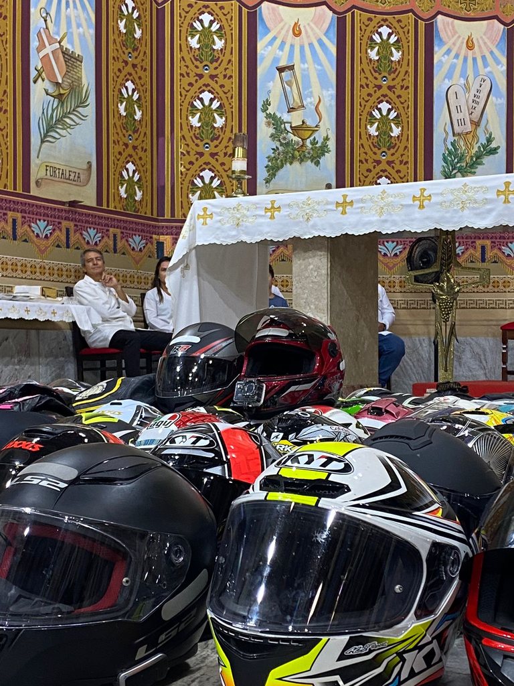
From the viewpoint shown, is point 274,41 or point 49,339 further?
point 274,41

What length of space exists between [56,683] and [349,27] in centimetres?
1015

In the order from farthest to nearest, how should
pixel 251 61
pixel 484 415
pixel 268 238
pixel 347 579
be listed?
1. pixel 251 61
2. pixel 268 238
3. pixel 484 415
4. pixel 347 579

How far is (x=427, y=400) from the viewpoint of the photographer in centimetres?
447

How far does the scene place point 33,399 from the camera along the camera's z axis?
3.88 m

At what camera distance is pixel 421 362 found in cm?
1097

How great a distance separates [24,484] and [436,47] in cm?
1017

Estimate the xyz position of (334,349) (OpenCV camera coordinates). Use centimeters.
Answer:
(39, 3, 473)

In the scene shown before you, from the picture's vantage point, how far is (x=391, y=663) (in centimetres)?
198

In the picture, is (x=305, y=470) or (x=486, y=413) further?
(x=486, y=413)

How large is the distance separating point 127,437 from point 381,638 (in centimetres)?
157

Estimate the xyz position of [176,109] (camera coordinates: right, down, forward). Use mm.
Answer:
(-931, -2691, 10859)

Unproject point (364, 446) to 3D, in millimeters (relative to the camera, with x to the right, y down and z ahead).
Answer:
(251, 241, 2197)

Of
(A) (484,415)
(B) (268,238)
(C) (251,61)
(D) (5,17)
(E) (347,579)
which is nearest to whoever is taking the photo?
(E) (347,579)

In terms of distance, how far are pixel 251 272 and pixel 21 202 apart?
3321mm

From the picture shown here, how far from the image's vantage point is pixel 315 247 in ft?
20.4

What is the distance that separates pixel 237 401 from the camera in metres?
4.39

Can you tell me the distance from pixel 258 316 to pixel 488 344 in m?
6.65

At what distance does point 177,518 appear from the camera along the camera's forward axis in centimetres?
221

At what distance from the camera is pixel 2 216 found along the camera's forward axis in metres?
9.09

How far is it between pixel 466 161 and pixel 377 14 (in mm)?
2028

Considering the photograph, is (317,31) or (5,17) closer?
(5,17)

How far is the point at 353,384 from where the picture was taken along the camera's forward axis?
620 centimetres
